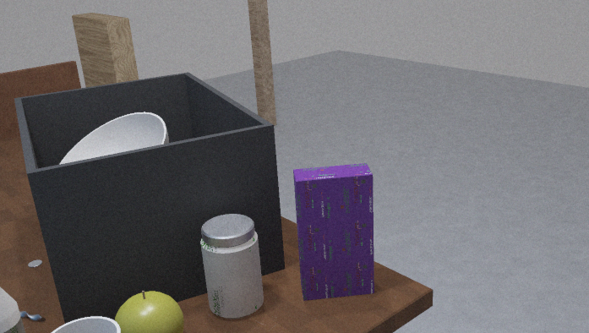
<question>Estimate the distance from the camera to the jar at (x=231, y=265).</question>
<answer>It's 71.9 cm away.</answer>
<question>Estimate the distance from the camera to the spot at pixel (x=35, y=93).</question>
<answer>It's 156.0 cm away.</answer>
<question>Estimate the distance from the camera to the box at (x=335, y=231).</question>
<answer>It's 74.6 cm away.</answer>
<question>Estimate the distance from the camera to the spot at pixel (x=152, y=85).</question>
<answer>It's 108.7 cm away.</answer>
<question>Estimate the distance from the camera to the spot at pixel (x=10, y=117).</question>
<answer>It's 153.6 cm away.</answer>
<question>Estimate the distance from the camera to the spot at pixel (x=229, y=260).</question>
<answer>It's 71.6 cm away.</answer>
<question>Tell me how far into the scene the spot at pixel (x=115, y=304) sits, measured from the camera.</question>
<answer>Close to 76.0 cm.</answer>
